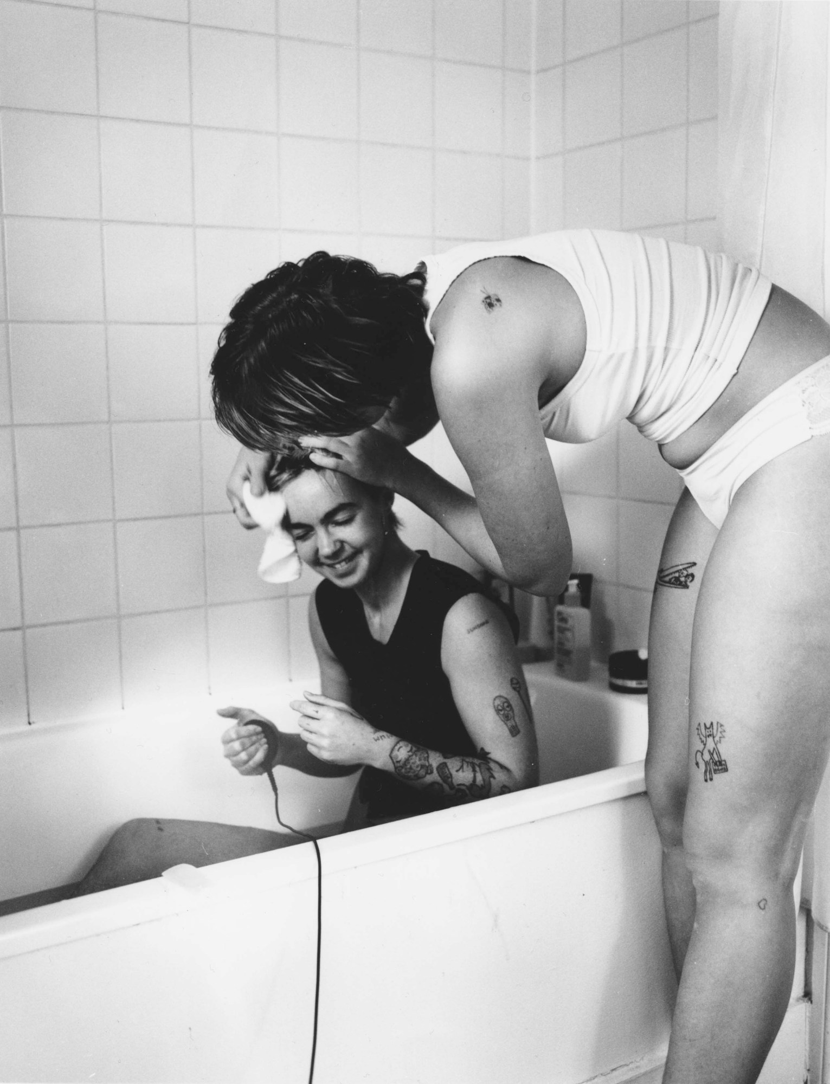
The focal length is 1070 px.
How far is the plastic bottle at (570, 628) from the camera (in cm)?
185.0
